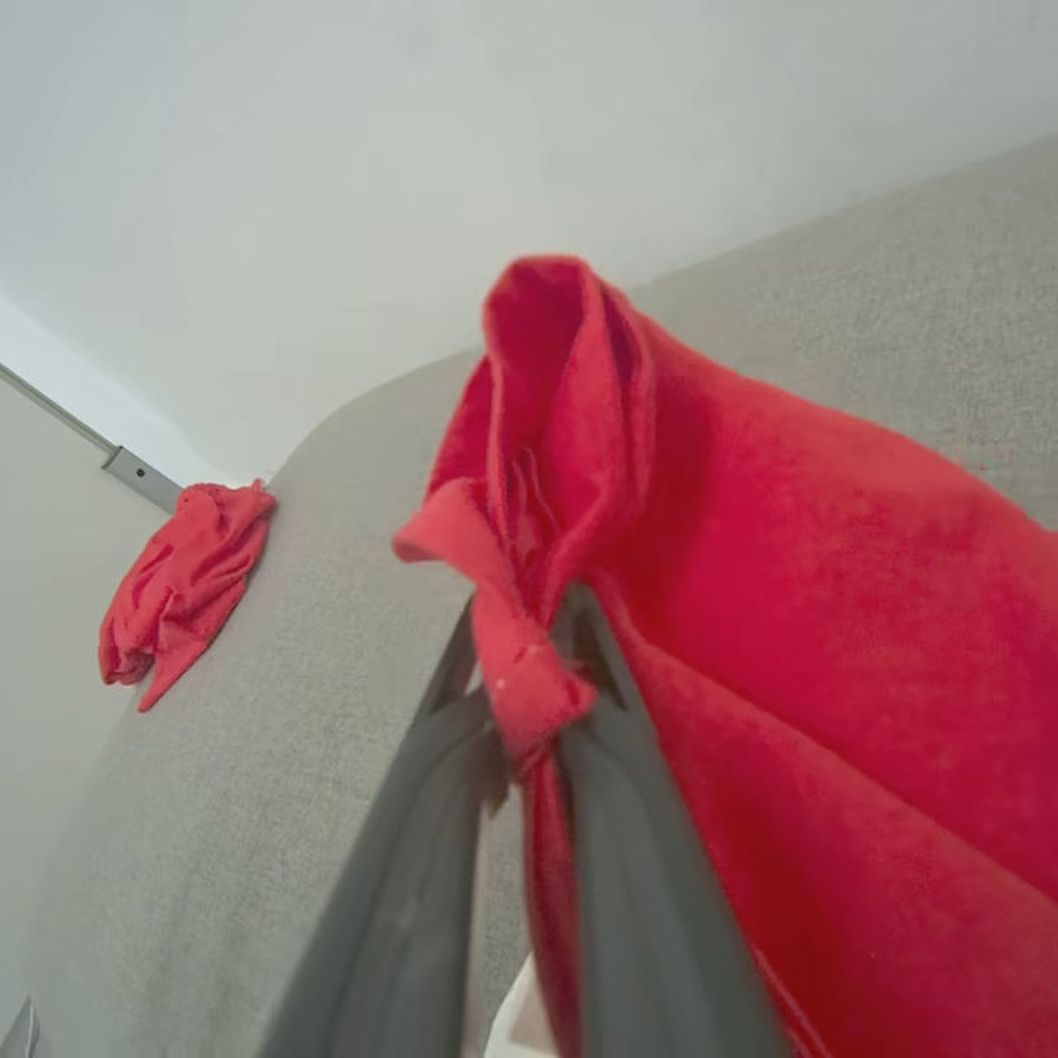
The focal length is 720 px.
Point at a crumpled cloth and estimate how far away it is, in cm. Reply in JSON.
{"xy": [193, 575], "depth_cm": 47.4}
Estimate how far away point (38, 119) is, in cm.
67.7
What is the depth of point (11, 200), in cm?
78.8
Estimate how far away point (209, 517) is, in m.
0.525
